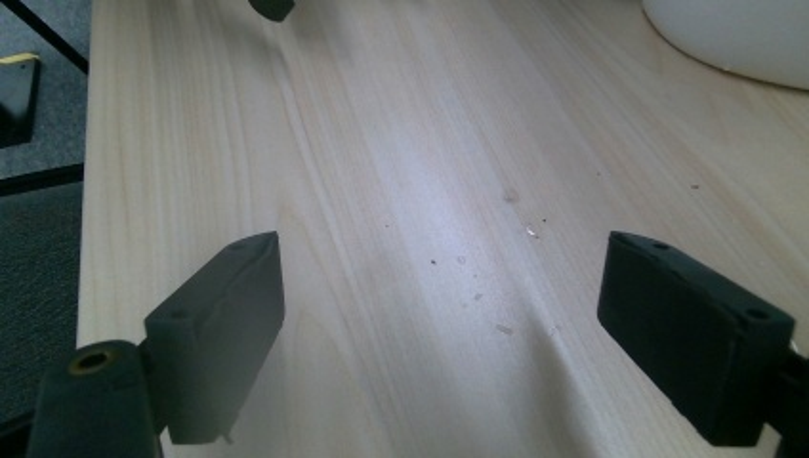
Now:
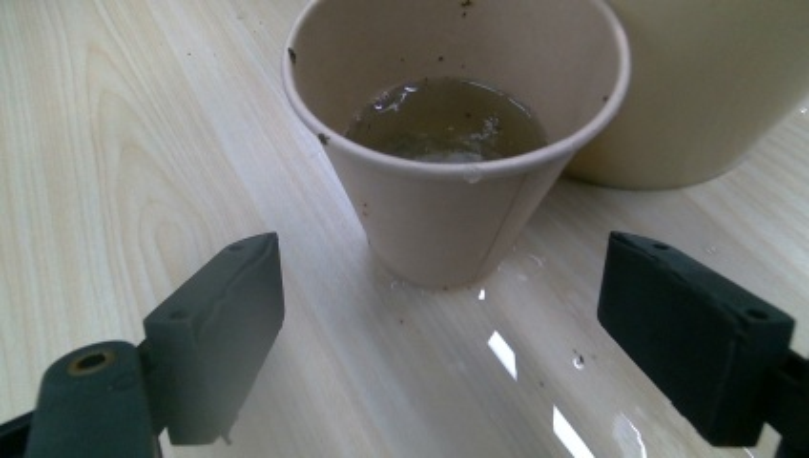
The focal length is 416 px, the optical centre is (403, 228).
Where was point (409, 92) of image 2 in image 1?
out of view
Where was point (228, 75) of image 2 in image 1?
[499, 330]
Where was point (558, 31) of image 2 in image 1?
out of view
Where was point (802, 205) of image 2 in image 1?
out of view
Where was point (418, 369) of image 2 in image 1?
out of view
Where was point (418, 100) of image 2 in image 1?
out of view
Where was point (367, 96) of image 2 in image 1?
out of view
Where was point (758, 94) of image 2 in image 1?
out of view
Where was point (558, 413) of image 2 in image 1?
out of view
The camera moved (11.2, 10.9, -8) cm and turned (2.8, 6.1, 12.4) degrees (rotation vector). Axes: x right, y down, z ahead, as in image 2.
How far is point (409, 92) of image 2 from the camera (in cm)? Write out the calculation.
In image 1: out of view, so can't triangulate
Depth ≈ 13.3 cm
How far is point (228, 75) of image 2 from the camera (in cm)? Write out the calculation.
In image 1: (499, 330)
Lens distortion: small
With the camera's turn undone = (499, 330) rotated by (-2.8, -6.1, -12.4) degrees = (476, 331)
Disparity in y = 331 - 75 = 256 px
Pixels from centre = 331 - 228 = 103 px
Depth = (focal length · move down - pixels from centre · move ahead) / disparity = (416 · 10.9 - 103 · (-8)) / 256 = (4534.4 - (-824)) / 256 = 5358.4 / 256 = 20.9 cm
